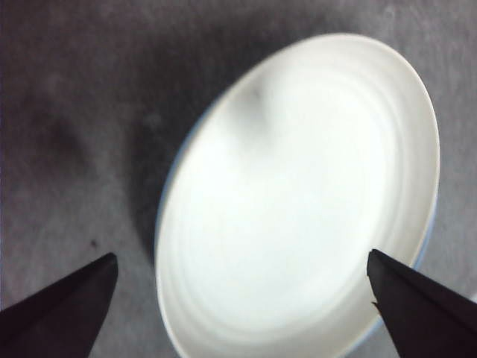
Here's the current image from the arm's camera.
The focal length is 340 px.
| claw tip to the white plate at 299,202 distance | 0.094 m. |
